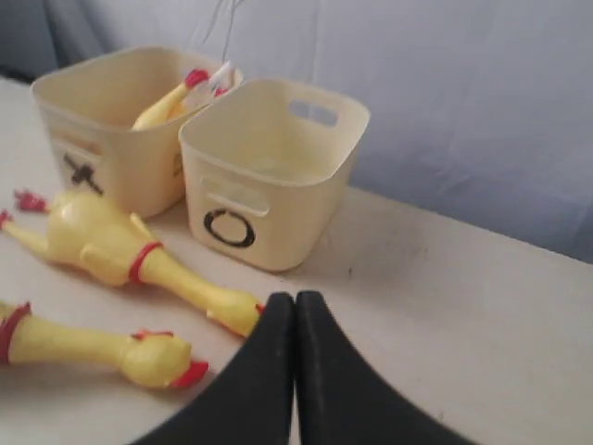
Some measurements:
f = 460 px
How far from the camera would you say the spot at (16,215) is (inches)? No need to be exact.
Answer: 22 inches from the camera.
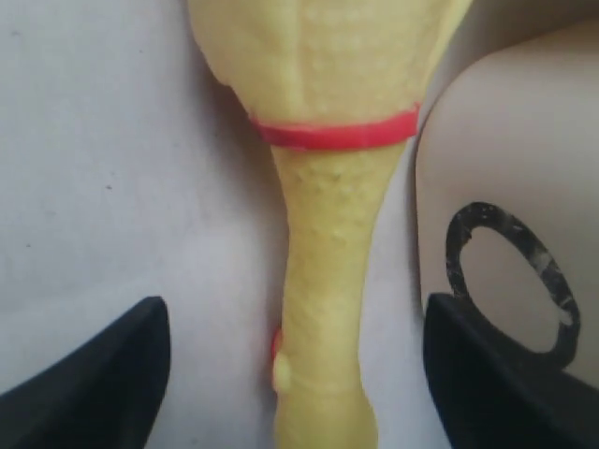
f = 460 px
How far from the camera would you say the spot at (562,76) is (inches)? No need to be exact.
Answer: 6 inches from the camera.
